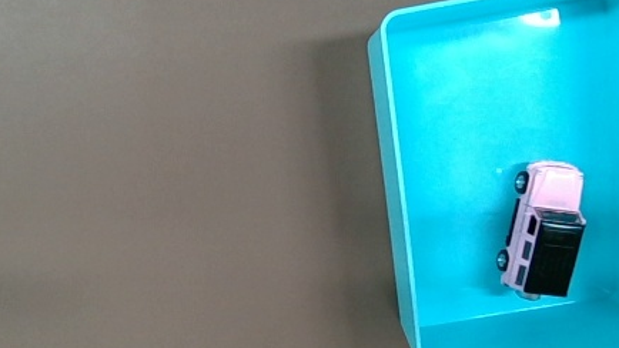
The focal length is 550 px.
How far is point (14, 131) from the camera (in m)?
0.540
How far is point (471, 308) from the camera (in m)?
0.572
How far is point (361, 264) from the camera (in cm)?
56.5
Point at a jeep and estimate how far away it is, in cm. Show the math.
Location: (544, 231)
Endpoints: (527, 297), (560, 163)
Apparent size = sqrt((560 - 527)**2 + (297 - 163)**2) = 138 px
True size ~ 13.0 cm
Distance from the camera = focal length * true size / apparent size = 550 * 13.0 / 138 = 51.8 cm
